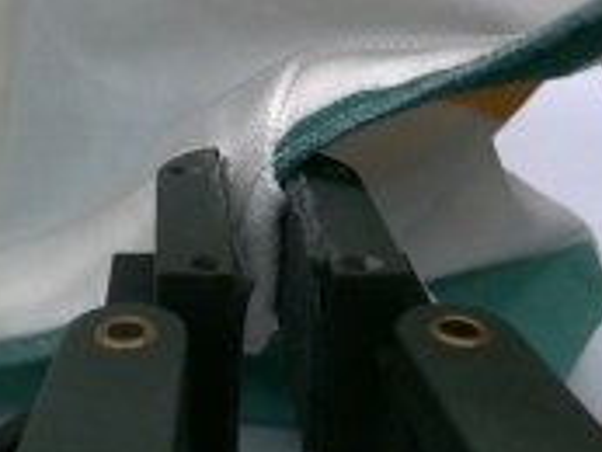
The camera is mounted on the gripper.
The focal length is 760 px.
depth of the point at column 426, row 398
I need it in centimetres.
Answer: 6.9 cm
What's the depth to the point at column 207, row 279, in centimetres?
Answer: 8.1 cm
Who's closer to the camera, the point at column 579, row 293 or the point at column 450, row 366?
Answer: the point at column 450, row 366
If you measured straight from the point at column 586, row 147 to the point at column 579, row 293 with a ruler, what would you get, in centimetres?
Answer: 12.3 cm
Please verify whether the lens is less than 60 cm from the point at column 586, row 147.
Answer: yes
